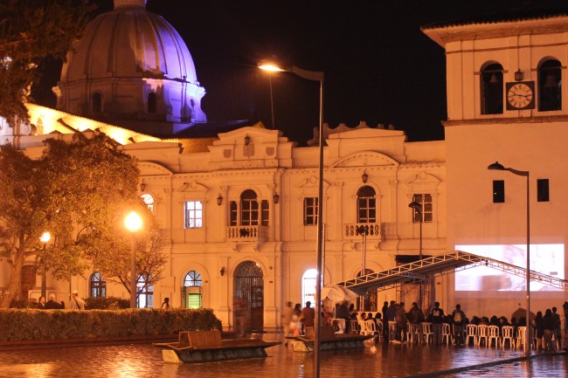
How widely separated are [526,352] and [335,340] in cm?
591

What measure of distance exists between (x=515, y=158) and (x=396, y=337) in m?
13.2

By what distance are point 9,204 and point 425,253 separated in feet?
75.2

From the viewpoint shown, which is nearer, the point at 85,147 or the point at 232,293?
the point at 85,147

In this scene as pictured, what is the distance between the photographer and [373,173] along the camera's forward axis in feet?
195

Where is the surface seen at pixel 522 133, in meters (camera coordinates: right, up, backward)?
(10.52, 2.46, -52.78)

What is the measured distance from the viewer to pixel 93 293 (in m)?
64.4

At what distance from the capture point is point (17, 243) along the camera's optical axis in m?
44.0

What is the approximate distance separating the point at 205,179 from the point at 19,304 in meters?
20.3

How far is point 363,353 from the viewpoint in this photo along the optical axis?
35.0 metres

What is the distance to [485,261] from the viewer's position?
144ft

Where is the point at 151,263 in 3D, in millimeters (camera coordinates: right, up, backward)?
(-6489, -3641, -57840)

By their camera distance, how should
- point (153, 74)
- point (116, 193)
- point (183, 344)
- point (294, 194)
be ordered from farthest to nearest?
point (153, 74), point (294, 194), point (116, 193), point (183, 344)

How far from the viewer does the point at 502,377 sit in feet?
87.0

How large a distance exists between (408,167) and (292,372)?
3388 cm

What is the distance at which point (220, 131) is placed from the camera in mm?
73795

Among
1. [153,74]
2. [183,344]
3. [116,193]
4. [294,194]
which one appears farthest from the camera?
[153,74]

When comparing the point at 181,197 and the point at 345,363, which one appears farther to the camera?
the point at 181,197

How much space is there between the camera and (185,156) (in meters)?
63.9

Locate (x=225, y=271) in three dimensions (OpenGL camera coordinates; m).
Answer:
(-3.07, -4.32, -61.57)

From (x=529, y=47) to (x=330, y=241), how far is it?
14442mm

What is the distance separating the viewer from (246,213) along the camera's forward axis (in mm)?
62148

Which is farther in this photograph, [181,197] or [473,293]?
[181,197]
